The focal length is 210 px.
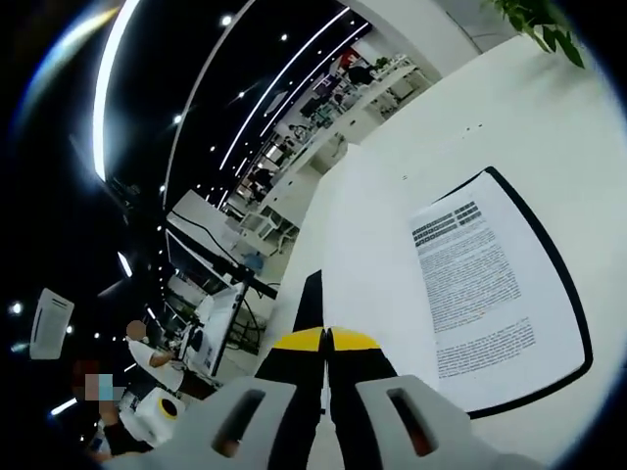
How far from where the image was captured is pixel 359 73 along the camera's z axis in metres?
3.130

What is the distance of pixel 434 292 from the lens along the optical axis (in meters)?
0.222

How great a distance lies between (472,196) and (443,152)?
0.186 metres

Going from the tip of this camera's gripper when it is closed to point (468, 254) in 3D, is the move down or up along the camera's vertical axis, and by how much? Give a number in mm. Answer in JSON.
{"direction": "up", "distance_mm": 44}

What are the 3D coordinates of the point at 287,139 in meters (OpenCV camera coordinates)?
(-1.008, -2.944, 5.540)

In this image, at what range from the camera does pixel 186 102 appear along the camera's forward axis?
190.0 centimetres

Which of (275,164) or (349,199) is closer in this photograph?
(349,199)

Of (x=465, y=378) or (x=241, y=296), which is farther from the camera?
(x=241, y=296)

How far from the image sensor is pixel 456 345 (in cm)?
15.9

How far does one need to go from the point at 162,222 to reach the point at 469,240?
25.25 inches

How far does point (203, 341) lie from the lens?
0.561 metres

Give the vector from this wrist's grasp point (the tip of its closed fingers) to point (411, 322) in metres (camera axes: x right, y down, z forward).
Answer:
(0.107, 0.041, 0.099)

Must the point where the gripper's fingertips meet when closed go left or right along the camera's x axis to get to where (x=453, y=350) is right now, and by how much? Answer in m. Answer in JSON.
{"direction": "right", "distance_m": 0.130}

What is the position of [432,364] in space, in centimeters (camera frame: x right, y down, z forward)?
(11.7, 13.2, 16.6)

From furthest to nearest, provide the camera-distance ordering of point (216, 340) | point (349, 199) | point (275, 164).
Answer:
point (275, 164) > point (349, 199) > point (216, 340)

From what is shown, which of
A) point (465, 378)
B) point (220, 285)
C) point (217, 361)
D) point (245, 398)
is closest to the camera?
point (245, 398)

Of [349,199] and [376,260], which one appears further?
[349,199]

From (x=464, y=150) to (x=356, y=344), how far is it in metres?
0.420

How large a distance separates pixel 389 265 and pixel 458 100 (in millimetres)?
567

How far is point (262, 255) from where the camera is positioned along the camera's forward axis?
396.0 centimetres

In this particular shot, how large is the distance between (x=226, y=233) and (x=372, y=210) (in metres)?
4.248

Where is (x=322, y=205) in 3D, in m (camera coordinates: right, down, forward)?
(0.004, -0.136, 0.815)

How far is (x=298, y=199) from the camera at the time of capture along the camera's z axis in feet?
8.791

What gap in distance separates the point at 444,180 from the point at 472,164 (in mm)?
66

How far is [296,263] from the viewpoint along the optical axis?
0.673m

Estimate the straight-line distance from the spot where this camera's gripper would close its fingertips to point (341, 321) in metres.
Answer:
0.228

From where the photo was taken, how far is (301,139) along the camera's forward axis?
552.9cm
